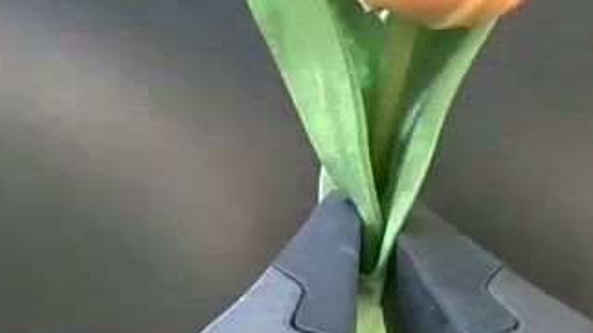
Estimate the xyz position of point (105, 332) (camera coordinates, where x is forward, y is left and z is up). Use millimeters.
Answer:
(207, 64, -55)

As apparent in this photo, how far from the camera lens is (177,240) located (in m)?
0.203

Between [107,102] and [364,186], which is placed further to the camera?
[107,102]

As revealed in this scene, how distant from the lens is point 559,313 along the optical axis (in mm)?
64

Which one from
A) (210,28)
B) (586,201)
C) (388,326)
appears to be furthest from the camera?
(210,28)

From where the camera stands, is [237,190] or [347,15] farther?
[237,190]

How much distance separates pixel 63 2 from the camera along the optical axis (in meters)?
0.213

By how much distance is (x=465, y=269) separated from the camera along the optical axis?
7.4 centimetres

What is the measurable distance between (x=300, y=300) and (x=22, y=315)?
181 millimetres

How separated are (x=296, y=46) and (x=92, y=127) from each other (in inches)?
5.20

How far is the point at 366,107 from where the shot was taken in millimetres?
100

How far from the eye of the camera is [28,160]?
216 mm

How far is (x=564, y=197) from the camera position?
0.175 m

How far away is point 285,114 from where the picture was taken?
193 millimetres

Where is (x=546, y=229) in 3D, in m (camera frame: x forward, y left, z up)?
(0.176, -0.075, -0.018)

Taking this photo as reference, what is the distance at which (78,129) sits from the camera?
0.212 meters

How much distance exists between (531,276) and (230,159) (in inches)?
3.94

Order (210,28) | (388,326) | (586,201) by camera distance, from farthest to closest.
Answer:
(210,28)
(586,201)
(388,326)

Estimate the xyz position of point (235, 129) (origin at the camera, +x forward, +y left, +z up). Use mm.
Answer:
(198, 20, 12)

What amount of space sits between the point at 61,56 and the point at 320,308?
179 mm

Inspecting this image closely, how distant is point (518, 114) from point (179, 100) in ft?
0.362

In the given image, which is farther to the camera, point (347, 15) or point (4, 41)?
point (4, 41)
